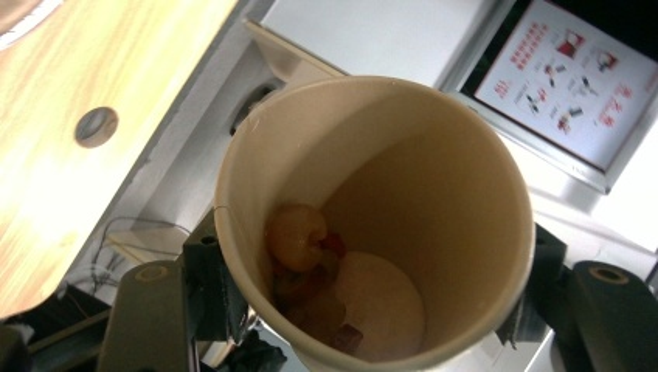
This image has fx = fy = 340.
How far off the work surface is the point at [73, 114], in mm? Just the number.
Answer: 0
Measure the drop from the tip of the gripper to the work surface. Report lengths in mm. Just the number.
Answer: 270
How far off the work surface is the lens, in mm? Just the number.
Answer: 268
